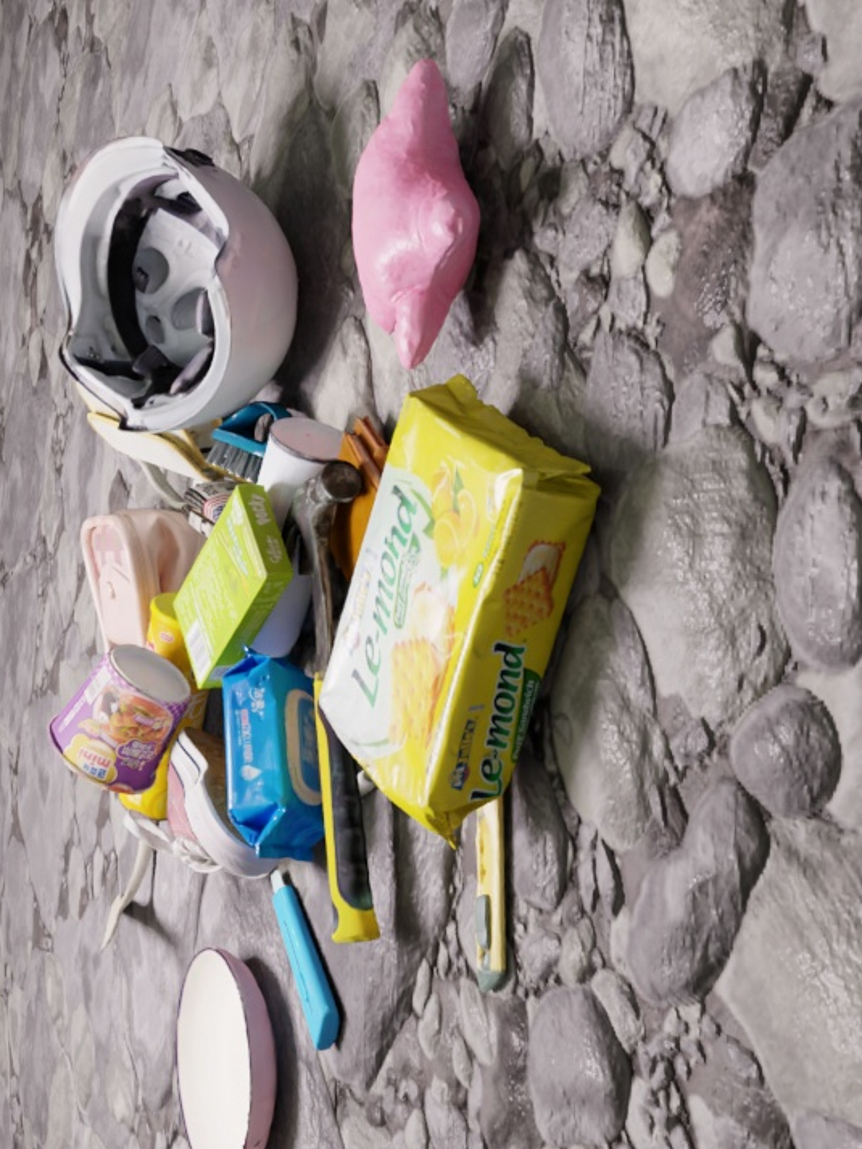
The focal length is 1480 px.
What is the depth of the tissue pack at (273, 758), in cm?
109.8
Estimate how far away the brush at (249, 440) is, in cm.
123.6
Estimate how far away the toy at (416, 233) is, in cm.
97.0
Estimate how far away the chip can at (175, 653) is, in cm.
139.9
